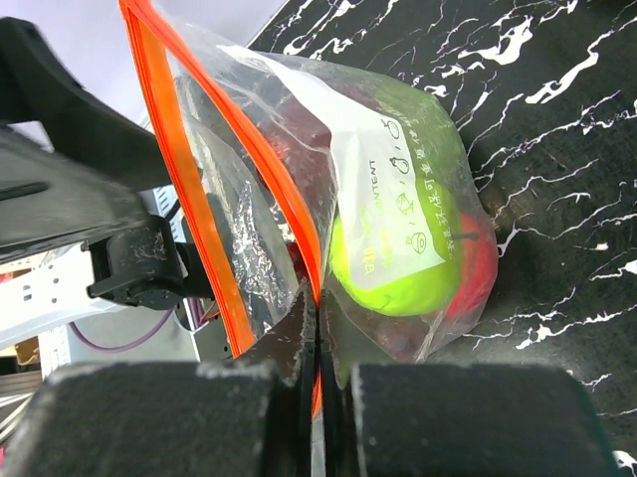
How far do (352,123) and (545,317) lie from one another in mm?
210

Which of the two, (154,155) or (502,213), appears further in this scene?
(502,213)

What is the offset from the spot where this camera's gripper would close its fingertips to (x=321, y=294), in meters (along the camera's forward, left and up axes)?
(-0.030, -0.002, 0.003)

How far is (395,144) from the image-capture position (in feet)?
0.624

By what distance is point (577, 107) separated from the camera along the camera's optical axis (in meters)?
0.281

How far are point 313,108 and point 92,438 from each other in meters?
0.156

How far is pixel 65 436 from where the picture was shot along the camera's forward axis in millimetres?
30

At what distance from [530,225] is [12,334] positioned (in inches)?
18.06

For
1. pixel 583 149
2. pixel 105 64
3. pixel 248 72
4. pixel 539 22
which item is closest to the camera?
pixel 248 72

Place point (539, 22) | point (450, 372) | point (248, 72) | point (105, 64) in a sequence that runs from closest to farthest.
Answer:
point (450, 372) < point (248, 72) < point (539, 22) < point (105, 64)

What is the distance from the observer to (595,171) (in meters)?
0.271

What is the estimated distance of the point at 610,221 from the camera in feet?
0.862

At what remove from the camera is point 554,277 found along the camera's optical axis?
278mm

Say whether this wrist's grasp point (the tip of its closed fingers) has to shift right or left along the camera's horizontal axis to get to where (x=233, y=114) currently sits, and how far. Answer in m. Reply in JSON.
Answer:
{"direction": "left", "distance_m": 0.027}

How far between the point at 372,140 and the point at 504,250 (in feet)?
0.579

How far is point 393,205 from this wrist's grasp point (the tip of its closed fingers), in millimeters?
58

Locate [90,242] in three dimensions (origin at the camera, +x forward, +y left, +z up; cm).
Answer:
(36.1, 21.7, 0.0)

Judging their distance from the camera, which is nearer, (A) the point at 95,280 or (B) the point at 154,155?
(B) the point at 154,155

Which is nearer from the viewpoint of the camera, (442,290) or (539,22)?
(442,290)

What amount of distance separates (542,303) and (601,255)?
0.164ft

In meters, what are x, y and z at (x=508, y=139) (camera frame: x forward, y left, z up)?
(0.306, -0.147, 0.082)

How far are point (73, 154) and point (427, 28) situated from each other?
311 mm

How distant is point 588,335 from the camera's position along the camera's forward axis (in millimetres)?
264

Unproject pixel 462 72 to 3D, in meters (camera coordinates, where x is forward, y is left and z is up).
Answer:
(0.332, -0.120, 0.147)

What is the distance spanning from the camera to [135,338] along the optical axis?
22.66 inches

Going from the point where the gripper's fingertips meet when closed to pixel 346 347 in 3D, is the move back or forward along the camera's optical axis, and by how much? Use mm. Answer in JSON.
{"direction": "back", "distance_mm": 63}

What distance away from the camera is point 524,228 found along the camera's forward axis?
0.962 ft
